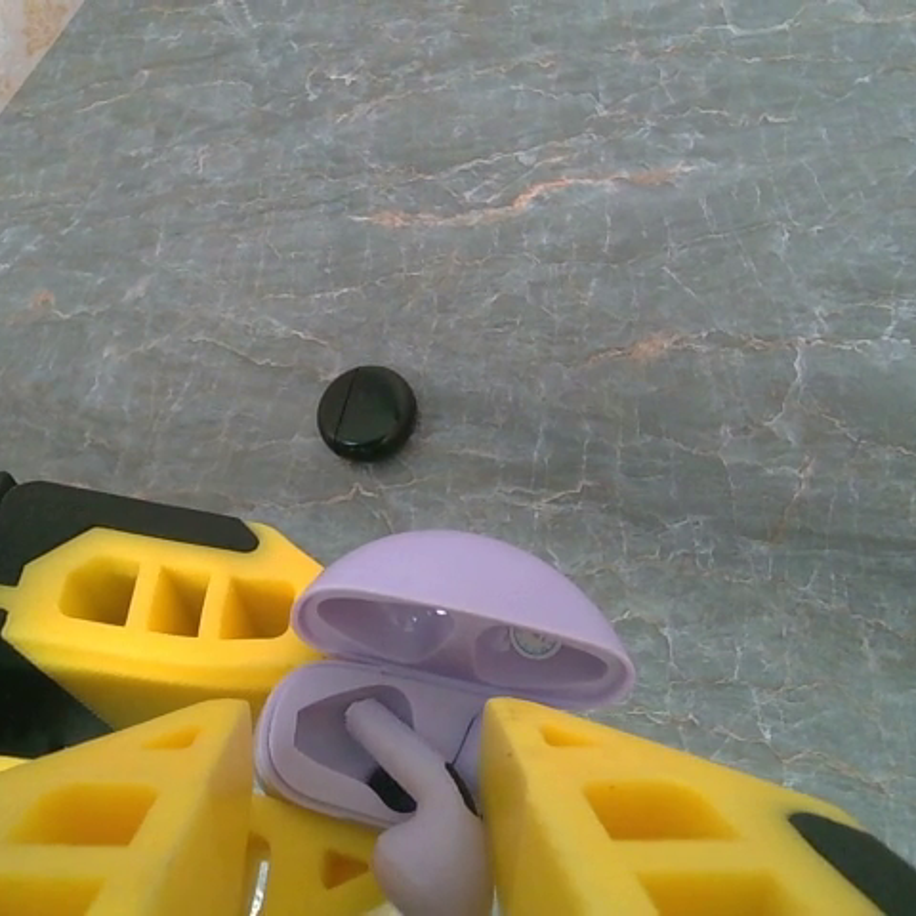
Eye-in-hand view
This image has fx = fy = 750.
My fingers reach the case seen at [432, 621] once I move 9 mm to the right, 6 mm up and 14 mm forward.
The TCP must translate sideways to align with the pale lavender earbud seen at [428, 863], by 7 mm to the right.
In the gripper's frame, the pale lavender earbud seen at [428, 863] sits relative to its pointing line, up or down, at 10 mm down.
